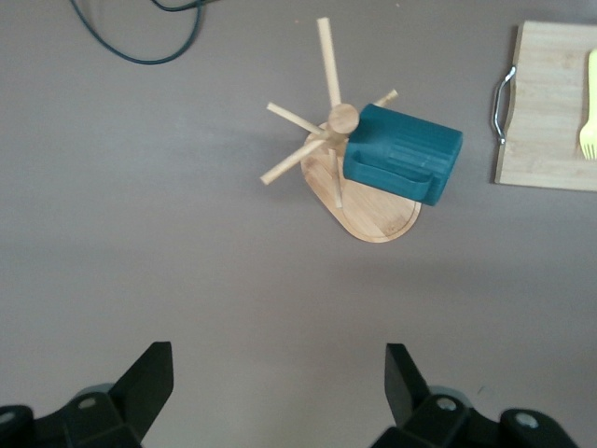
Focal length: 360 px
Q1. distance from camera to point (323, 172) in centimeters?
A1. 57.7

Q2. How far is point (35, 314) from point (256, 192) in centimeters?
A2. 44.9

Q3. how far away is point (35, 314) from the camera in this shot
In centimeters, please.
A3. 63.3

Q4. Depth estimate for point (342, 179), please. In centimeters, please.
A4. 57.8

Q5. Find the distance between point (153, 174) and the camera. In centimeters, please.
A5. 59.5

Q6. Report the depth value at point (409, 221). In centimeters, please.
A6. 58.5

